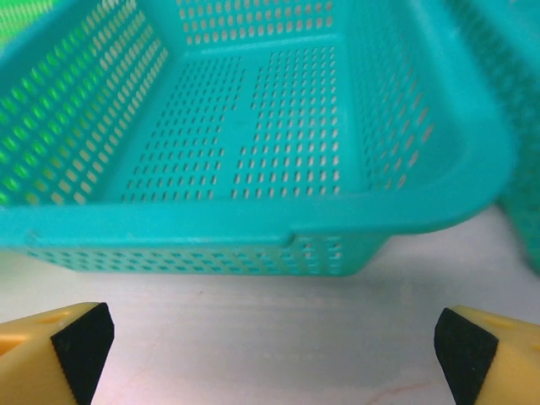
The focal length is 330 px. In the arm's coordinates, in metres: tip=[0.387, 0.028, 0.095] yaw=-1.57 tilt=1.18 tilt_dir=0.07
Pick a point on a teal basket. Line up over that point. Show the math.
Teal basket: at (253, 211)
Going straight down, the gripper lands at: (300, 385)
Error right in the image ≈ -0.002 m
Error up in the image ≈ 0.023 m
Image right, in the arm's axes = (cos(yaw), sin(yaw)) = (cos(-1.57), sin(-1.57)) = (0.001, -1.000)
Image up, in the arm's axes = (-sin(yaw), cos(yaw)) = (1.000, 0.001)
Move = error right × image right + error up × image up = -0.002 × (0.001, -1.000) + 0.023 × (1.000, 0.001) = (0.023, 0.002) m
Target = tip + move = (0.387, 0.028) + (0.023, 0.002) = (0.410, 0.030) m
Length of the move = √(0.023² + 0.002²) = 0.023 m
Lined up to begin with (within 0.02 m)? 0.023 ≥ 0.02, so no
